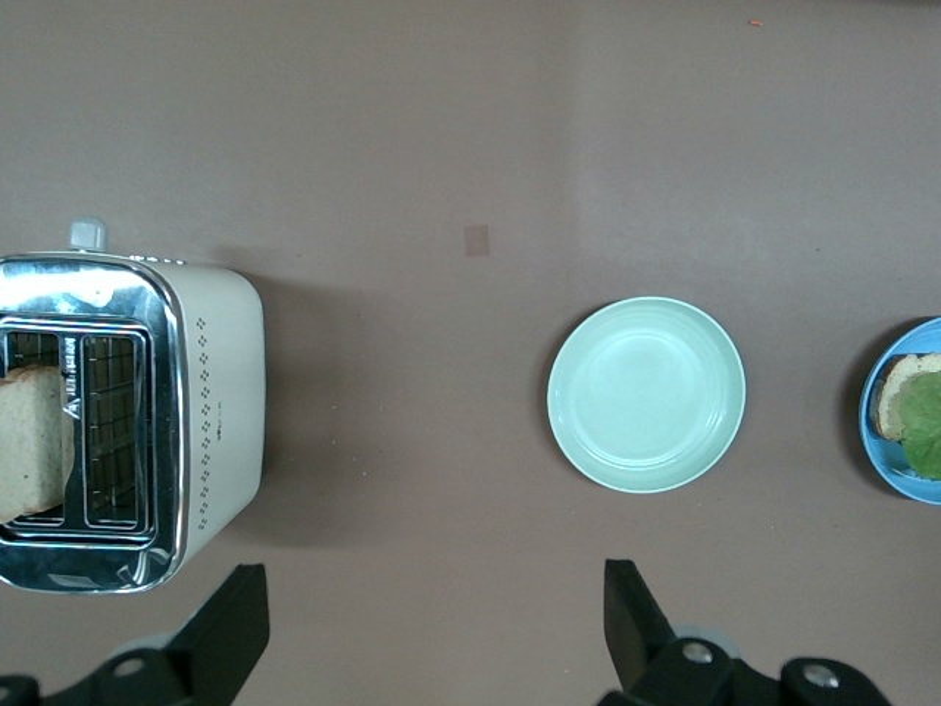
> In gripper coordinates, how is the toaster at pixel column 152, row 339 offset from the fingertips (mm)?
left by 214, up by 56, forward by 233
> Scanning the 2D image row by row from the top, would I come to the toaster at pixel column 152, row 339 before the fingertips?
yes
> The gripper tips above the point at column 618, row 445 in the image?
no
